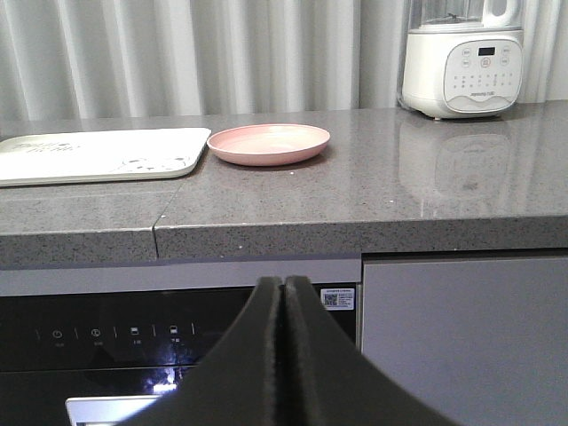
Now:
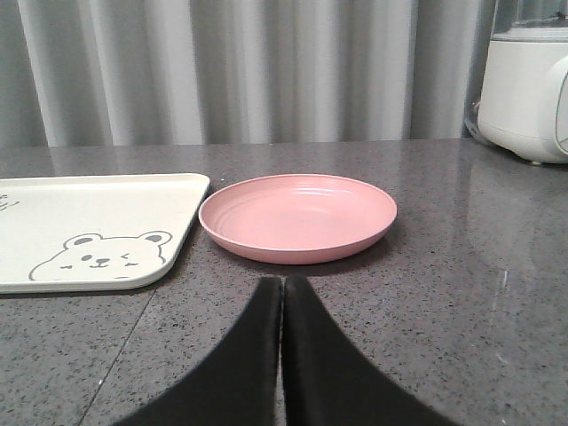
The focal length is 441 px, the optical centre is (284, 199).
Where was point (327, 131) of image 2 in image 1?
[295, 105]
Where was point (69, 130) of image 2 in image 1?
[97, 107]
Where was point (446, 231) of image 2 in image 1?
[362, 151]
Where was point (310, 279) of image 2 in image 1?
[275, 172]
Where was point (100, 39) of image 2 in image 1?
[123, 36]
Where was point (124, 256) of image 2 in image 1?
[162, 166]
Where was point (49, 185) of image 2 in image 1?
[97, 137]
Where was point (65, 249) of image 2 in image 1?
[124, 164]
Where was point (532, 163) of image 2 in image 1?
[435, 119]
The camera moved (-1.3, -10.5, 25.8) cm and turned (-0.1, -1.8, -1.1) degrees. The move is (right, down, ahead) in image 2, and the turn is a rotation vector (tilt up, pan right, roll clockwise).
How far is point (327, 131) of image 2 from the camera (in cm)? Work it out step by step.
In image 1: (295, 105)
Lens distortion: small
With the camera's turn undone = (295, 105) rotated by (0.1, 1.8, 1.1) degrees = (311, 104)
Parallax in y = 104 - 131 = -27 px
Pixels from centre = 104 - 199 = -95 px
Depth = (focal length * move down - pixels from centre * move ahead) / parallax = (441 * (-10.5) - (-95) * 25.8) / (-27) = (-4630.5 - (-2451)) / (-27) = -2179.5 / (-27) = 80.7 cm
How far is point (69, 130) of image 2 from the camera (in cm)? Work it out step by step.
In image 1: (97, 107)
Lens distortion: small
With the camera's turn undone = (97, 107) rotated by (0.1, 1.8, 1.1) degrees = (115, 104)
Parallax in x = 115 - 69 = 46 px
Pixels from centre = 115 - 284 = -169 px
Depth = (focal length * move right - pixels from centre * move ahead) / parallax = (441 * (-1.3) - (-169) * 25.8) / 46 = (-573.3 - (-4360.2)) / 46 = 3786.9 / 46 = 82.3 cm
